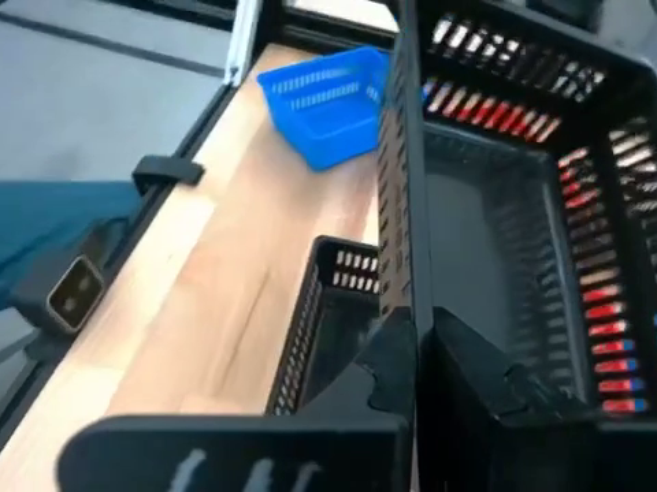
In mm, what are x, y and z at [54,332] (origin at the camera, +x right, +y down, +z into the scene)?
(-188, 60, 325)

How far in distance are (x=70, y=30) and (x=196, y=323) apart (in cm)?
226.1

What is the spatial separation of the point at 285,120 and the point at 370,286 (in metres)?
0.199

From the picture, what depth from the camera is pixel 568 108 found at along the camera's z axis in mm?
181

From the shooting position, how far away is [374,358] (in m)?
0.075

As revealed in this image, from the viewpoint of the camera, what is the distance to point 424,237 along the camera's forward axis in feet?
0.346

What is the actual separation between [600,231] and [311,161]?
1.045 feet

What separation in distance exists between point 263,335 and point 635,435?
32.9 centimetres

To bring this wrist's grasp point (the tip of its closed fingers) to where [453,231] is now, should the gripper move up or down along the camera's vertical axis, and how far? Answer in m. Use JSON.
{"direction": "up", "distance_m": 0.025}

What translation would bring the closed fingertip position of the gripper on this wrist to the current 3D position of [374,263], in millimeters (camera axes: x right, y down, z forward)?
(14, -5, 238)

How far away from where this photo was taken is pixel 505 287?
0.560 feet

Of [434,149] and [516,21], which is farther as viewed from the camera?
[434,149]

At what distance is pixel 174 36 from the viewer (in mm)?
2141

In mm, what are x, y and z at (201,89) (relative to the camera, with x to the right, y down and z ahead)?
(-521, -653, 1913)

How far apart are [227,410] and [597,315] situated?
0.803ft

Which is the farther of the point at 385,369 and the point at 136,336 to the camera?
the point at 136,336

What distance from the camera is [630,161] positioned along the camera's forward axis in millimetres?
162

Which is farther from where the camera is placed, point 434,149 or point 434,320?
point 434,149

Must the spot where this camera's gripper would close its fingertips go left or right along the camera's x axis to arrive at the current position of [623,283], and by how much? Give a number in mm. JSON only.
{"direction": "right", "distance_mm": 91}

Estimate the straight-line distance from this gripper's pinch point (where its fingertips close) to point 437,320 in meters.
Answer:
0.014

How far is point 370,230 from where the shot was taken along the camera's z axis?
417 millimetres

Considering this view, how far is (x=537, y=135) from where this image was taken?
0.637 ft

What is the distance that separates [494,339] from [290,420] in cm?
14.3

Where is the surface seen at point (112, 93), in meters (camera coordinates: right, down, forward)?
(-0.846, -0.604, 1.848)

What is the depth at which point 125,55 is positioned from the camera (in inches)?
79.27

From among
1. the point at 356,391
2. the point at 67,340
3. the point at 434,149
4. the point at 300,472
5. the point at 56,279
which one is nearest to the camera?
the point at 300,472

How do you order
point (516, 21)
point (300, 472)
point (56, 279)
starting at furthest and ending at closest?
point (56, 279) > point (516, 21) > point (300, 472)
